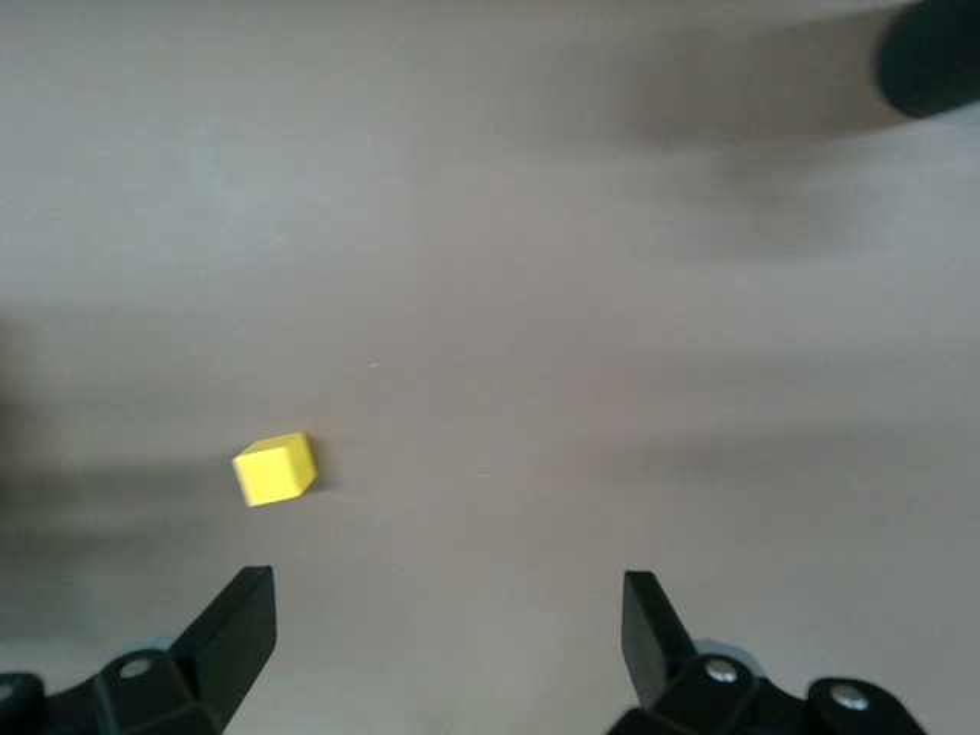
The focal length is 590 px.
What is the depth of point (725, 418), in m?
0.57
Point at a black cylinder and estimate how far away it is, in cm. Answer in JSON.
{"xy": [930, 46], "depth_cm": 43.0}
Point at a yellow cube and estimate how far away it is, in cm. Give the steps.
Pixel: (277, 467)
Edge pixels: (239, 480), (312, 458)
Apparent span = sqrt((312 - 239)^2 + (480 - 458)^2) = 76 px
Physical span: about 6.9 cm
Distance = focal length * physical span / apparent span = 590 * 6.9 / 76 = 53.6 cm
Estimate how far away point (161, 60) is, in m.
0.52
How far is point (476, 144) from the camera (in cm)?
52.3
